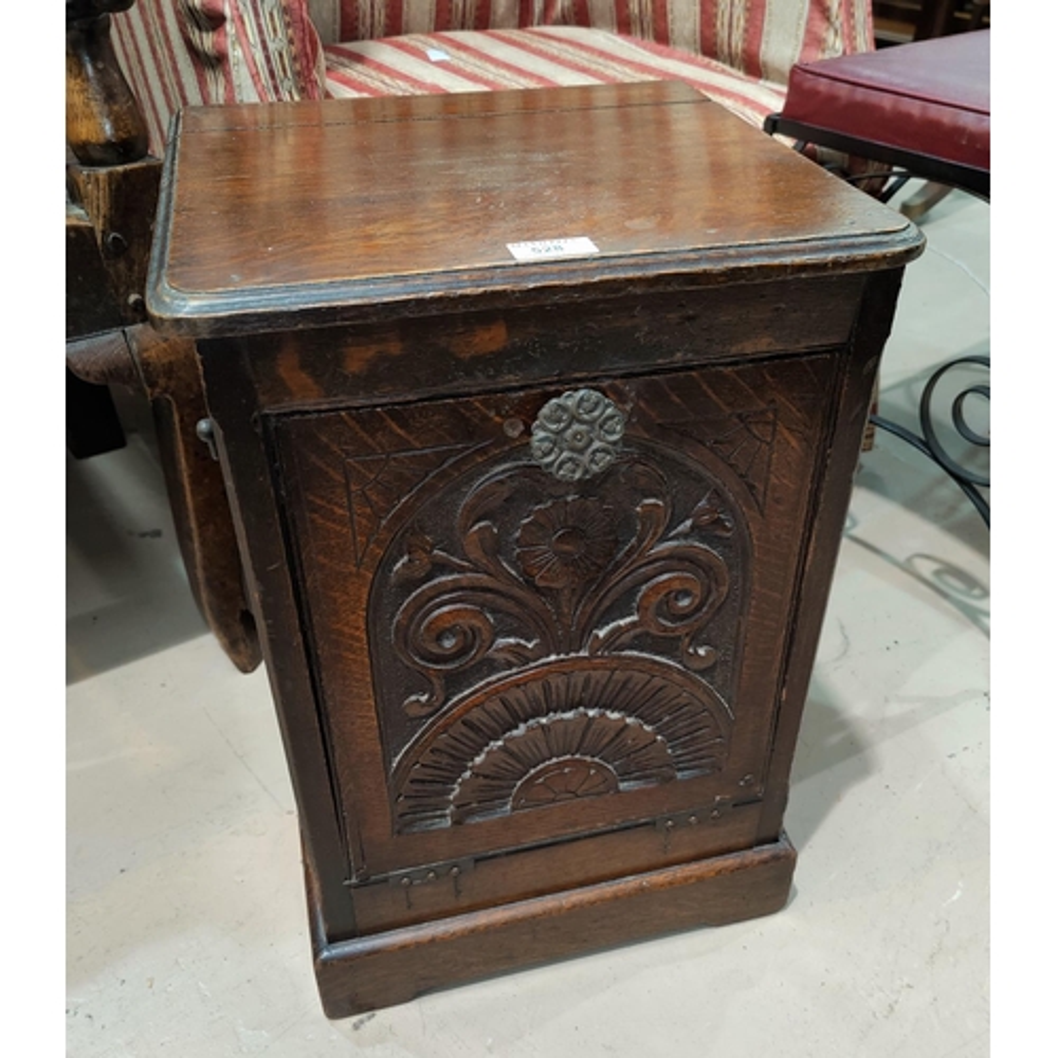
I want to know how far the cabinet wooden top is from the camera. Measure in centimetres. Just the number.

82.9

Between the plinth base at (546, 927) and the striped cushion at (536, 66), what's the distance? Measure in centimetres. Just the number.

77.9

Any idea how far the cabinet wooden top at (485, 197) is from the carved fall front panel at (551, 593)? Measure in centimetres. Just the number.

22.0

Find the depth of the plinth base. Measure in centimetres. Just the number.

101.3

